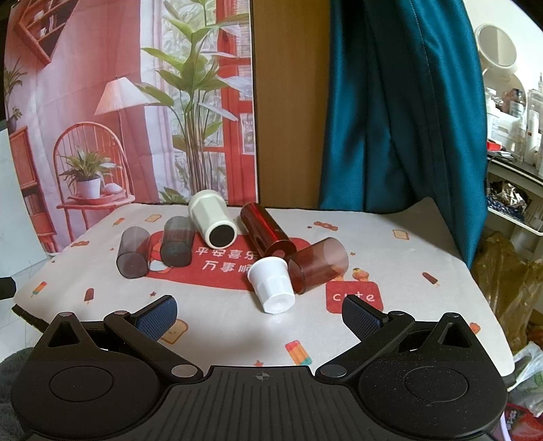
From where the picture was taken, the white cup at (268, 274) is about 14 in away.
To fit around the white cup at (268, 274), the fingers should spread 2 in.
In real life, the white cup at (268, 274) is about 3 in long.
